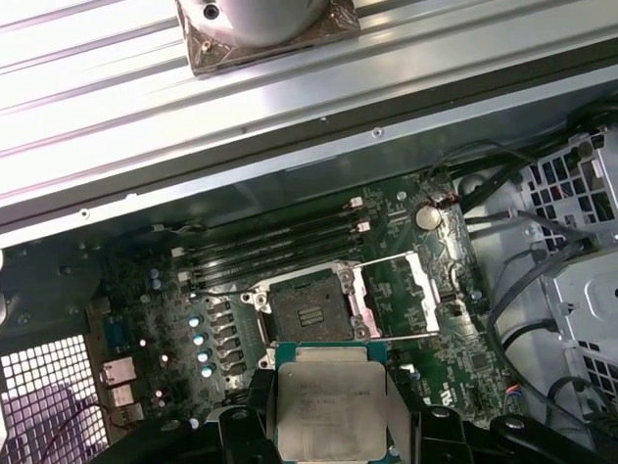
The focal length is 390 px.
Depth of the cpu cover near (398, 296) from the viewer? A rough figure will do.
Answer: about 32 centimetres
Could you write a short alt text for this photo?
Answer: Robot gripper's view of the inside of an open computer during hardware assembly.
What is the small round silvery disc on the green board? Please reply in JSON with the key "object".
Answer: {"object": "coin cell battery"}
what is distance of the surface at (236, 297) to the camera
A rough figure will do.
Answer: about 32 centimetres
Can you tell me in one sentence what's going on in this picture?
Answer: A black gripper holds a computer processor over an open computer case, with a green motherboard and its empty-looking CPU socket visible inside.
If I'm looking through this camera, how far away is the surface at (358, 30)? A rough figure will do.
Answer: about 35 centimetres
